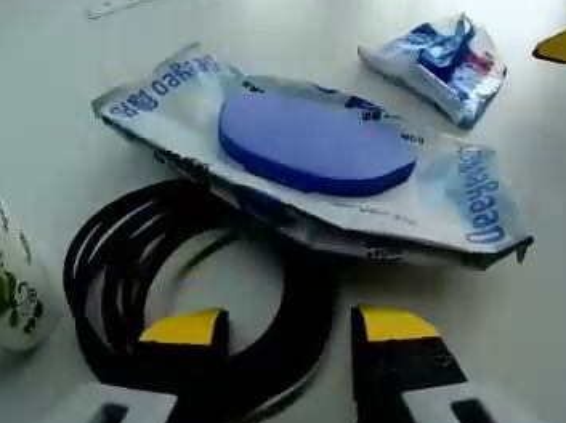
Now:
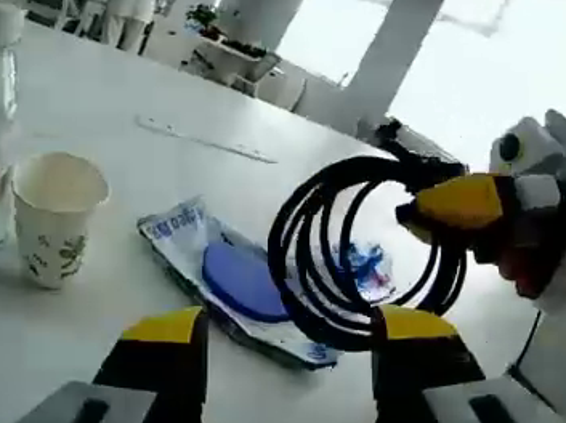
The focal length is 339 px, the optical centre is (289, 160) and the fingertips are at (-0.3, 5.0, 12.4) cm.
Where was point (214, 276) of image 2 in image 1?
[245, 146]
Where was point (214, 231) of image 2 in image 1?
[232, 83]
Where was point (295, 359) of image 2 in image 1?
[450, 255]
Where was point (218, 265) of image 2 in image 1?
[247, 127]
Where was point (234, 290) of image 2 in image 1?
[290, 156]
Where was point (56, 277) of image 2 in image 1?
[23, 336]
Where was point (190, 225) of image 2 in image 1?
[186, 82]
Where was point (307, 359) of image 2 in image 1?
[470, 248]
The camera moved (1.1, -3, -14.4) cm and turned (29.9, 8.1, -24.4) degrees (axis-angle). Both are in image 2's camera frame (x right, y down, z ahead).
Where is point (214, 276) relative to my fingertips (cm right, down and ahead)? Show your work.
Same point in image 1: (245, 146)
Lens distortion: too large to triangulate
Depth ≈ 28.1 cm
Right of the camera ≈ -6.6 cm
Down from the camera ≈ 10.3 cm
From the fingertips = (right, down, depth) - fingertips = (-6.6, 10.3, 28.1) - (-0.3, 5.0, 12.4) = (-6.3, 5.3, 15.7) cm
Between the fingers? no
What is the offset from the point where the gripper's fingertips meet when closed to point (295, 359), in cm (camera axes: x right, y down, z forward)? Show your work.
Same point in image 1: (450, 255)
Lens distortion: large, but it mostly cancels out here
With the camera's turn undone = (450, 255) rotated by (-29.9, -8.1, 24.4) degrees = (332, 568)
Disparity in y = 568 - 359 = 209 px
Pixels from centre = 568 - 160 = 408 px
Depth = (focal length · move down - pixels from centre · move ahead) / disparity = (339 · (-3) - 408 · (-14.4)) / 209 = (-1017 - (-5875.2)) / 209 = 4858.2 / 209 = 23.2 cm
Right of the camera ≈ 0.5 cm
Down from the camera ≈ 15.6 cm
From the fingertips = (right, down, depth) - fingertips = (0.5, 15.6, 23.2) - (-0.3, 5.0, 12.4) = (0.8, 10.6, 10.8) cm
Between the fingers? no
